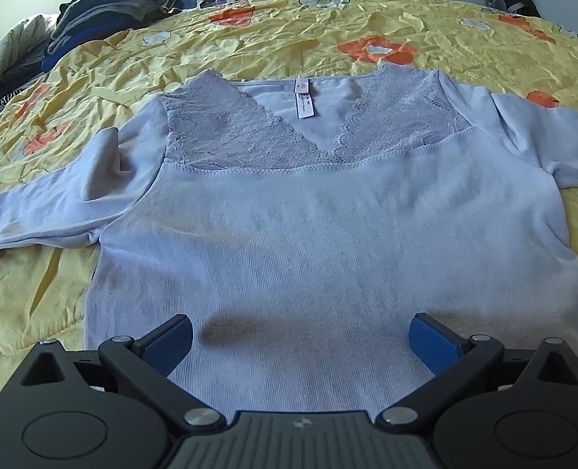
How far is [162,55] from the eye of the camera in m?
0.43

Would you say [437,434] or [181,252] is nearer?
[437,434]

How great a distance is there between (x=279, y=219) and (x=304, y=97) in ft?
0.46

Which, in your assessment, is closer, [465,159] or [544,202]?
[544,202]

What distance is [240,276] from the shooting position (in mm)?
173

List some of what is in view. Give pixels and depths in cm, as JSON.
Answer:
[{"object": "yellow flowered bedspread", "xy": [441, 41], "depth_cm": 37.9}]

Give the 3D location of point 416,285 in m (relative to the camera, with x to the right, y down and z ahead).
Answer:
(0.063, 0.025, 0.158)

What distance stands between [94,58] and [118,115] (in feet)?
1.05

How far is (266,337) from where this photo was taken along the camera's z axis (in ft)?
0.50

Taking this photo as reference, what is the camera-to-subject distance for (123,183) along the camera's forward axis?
0.777 ft

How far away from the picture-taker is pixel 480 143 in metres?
0.22

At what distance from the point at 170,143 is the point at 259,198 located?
0.10 m

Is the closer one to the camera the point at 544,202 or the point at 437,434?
the point at 437,434

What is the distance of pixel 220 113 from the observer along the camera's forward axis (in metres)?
0.28

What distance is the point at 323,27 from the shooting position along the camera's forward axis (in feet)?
1.41

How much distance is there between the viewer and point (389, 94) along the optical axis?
27.7 centimetres

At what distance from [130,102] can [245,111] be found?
0.544 ft

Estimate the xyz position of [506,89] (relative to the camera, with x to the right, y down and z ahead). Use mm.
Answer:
(232, -157, 284)
